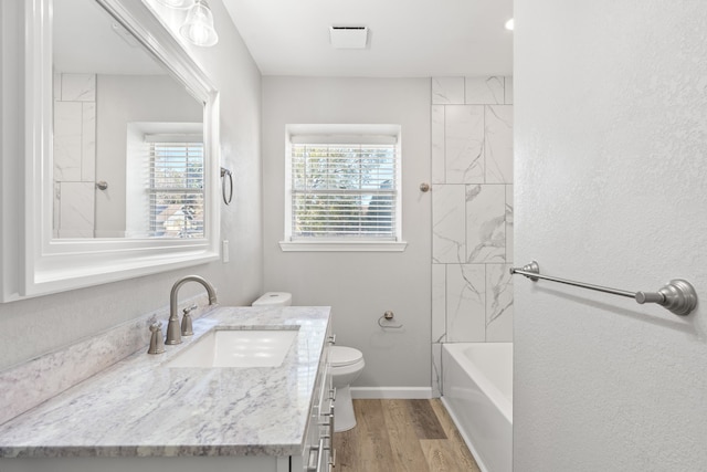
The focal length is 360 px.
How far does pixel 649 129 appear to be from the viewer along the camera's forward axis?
0.74 meters

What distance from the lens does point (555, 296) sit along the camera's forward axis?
3.56ft

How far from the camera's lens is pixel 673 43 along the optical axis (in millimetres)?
687

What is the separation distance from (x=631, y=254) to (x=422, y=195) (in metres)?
2.03

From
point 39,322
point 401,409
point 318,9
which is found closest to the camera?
point 39,322

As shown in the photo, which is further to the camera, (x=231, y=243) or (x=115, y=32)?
(x=231, y=243)

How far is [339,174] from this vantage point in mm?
2863

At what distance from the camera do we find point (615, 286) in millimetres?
836

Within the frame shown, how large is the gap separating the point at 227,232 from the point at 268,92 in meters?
1.35

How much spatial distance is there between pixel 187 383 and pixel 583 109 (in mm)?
1217

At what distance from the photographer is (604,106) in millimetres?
866

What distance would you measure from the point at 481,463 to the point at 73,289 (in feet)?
6.69

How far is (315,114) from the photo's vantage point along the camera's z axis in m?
2.78

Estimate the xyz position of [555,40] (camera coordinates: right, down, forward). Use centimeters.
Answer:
(60, -58, 108)

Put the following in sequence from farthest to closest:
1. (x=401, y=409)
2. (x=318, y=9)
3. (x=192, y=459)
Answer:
(x=401, y=409) > (x=318, y=9) > (x=192, y=459)

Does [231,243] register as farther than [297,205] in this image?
No

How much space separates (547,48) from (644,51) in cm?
42

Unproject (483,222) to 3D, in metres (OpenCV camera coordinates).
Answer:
(1.00, -0.10, 2.80)

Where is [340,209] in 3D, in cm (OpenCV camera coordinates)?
(-10, -21, 286)

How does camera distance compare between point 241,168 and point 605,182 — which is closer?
point 605,182

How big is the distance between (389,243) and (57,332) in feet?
7.06

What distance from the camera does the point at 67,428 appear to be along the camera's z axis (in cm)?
67

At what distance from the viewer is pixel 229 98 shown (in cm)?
198
